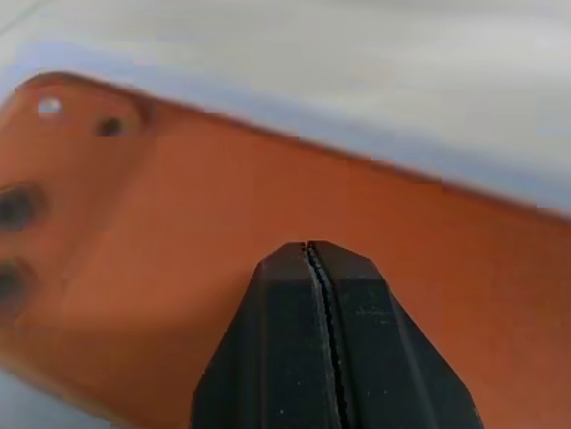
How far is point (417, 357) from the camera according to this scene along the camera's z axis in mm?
67

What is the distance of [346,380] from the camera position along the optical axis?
0.207 feet

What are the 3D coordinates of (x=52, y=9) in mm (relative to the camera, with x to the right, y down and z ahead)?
(-129, -114, 315)

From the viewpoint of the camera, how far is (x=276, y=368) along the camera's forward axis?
0.063 metres

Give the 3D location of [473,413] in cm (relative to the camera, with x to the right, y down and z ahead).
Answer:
(2.0, 2.1, 6.3)

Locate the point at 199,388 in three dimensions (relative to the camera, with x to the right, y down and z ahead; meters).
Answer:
(-0.010, 0.020, 0.067)

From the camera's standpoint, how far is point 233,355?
0.068 meters

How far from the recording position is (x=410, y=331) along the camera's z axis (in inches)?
2.77

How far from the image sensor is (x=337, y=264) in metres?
0.081

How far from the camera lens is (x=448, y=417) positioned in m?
0.062

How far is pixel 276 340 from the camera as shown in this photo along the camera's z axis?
66 millimetres

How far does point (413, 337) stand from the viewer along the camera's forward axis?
0.070 m

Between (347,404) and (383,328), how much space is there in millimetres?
11
